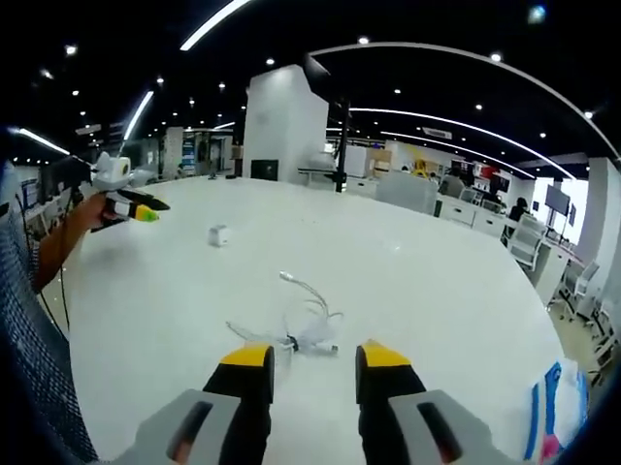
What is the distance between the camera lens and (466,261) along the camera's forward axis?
43.2cm

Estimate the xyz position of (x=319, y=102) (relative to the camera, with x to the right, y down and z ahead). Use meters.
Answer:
(0.091, -2.441, 2.862)

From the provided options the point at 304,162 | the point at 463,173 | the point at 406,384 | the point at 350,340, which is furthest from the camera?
the point at 463,173

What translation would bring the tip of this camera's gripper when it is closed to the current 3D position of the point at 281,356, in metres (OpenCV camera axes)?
(-0.043, 0.055, 0.052)

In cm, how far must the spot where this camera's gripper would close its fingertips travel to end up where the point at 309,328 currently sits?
10.2

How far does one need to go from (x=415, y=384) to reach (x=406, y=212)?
93.0cm

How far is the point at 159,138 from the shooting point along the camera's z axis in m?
4.281

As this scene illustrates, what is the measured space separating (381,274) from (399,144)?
6034 millimetres

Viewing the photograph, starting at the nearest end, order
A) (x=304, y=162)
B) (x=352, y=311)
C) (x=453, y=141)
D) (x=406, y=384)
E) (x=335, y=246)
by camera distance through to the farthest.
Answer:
1. (x=406, y=384)
2. (x=352, y=311)
3. (x=335, y=246)
4. (x=304, y=162)
5. (x=453, y=141)

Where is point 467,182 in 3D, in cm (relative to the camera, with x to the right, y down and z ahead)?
(345.5, -142.8, 352.9)

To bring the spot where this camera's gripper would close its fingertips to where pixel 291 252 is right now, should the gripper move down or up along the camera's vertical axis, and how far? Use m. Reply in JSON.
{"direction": "up", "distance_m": 0.042}

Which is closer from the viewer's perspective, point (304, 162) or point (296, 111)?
point (296, 111)

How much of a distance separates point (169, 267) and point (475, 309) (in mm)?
530

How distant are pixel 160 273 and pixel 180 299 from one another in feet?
0.301

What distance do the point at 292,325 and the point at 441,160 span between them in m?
6.226

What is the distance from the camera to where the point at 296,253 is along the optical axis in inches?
15.53

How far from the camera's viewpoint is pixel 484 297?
11.14 inches

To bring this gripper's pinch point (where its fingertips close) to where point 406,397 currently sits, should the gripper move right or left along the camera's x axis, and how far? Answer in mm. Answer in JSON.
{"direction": "right", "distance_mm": 22}

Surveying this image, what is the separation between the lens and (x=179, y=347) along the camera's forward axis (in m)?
0.162

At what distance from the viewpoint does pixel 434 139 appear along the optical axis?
446.3 centimetres

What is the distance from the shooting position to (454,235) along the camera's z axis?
2.082 ft

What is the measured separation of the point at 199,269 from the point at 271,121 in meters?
3.104

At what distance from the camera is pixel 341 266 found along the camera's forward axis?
36.1 centimetres

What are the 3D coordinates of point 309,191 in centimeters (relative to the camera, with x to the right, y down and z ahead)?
(-2.9, -29.5, 108.7)

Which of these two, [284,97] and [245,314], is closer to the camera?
[245,314]

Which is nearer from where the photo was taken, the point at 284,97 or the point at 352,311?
the point at 352,311

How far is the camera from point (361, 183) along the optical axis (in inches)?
93.45
